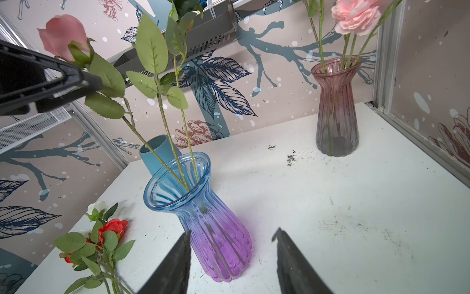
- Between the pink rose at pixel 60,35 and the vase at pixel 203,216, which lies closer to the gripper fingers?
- the vase
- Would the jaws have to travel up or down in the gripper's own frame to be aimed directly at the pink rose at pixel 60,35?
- up
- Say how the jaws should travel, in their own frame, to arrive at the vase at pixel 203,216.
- left: 42 mm / down: 105 mm / forward: 107 mm
